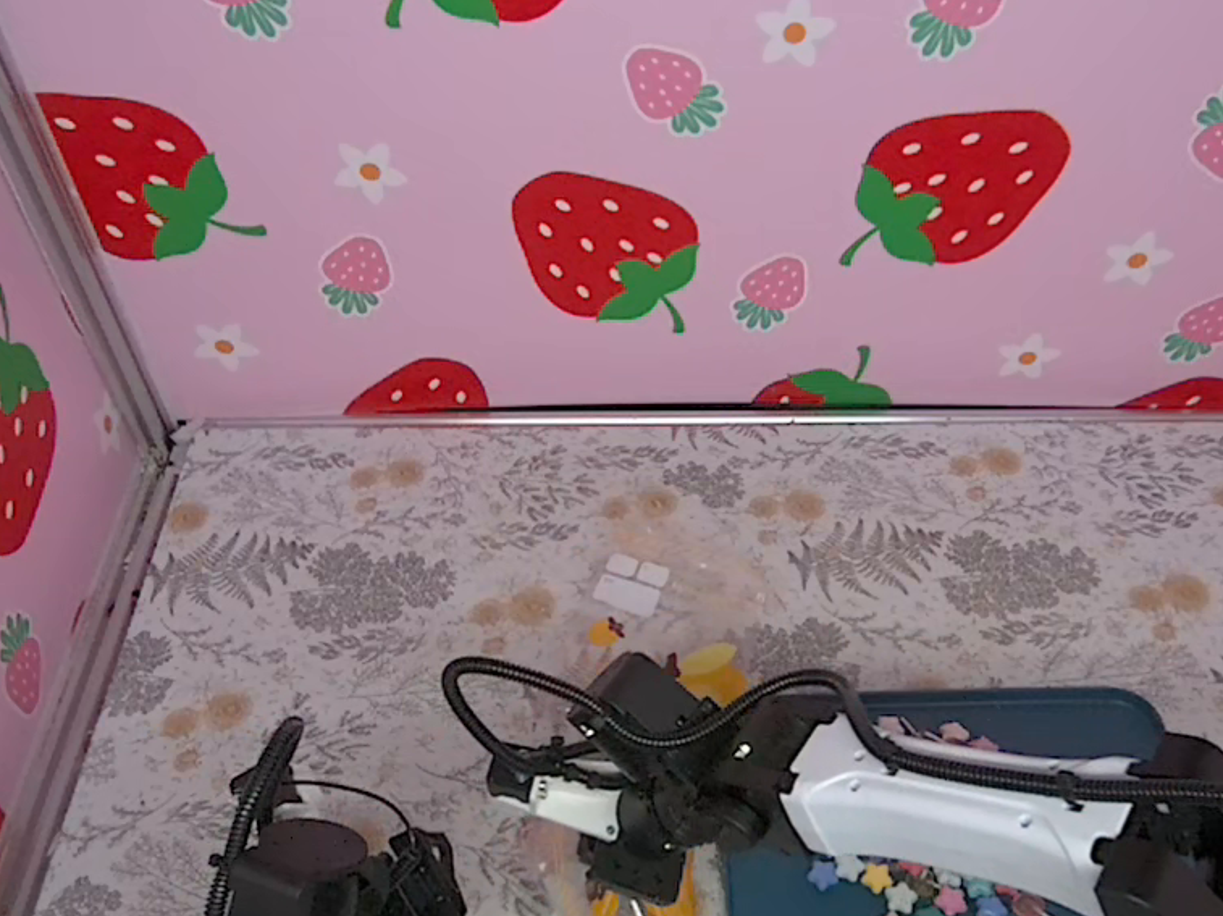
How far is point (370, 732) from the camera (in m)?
1.015
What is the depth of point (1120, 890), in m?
0.483
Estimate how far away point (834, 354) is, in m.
1.246
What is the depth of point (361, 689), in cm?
104.4
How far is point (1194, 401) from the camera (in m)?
1.289
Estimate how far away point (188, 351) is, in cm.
120.0
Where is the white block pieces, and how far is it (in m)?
(626, 582), 1.067 m
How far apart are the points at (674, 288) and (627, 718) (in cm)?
60.4
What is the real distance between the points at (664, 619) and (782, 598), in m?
0.114
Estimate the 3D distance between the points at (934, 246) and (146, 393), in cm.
80.8
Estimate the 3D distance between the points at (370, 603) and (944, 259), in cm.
63.8
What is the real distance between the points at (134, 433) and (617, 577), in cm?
56.4
